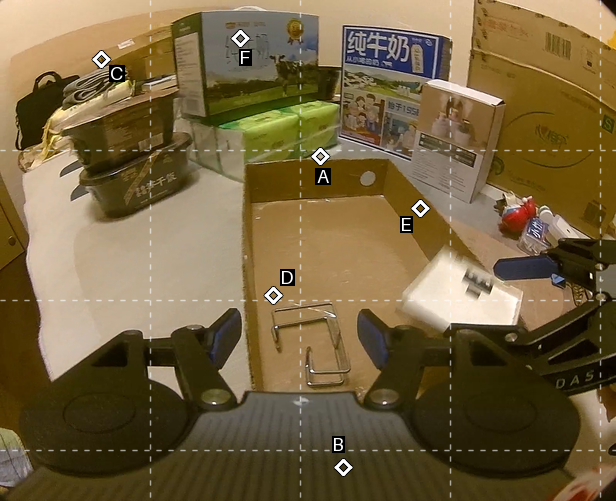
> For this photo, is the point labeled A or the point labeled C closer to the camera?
The point labeled A
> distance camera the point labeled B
4.0 centimeters
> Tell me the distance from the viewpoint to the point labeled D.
27.9 centimeters
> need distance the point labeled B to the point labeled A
55.7 centimeters
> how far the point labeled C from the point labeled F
103.1 centimeters
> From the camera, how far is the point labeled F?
37.2 centimeters
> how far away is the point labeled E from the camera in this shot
33.1 centimeters
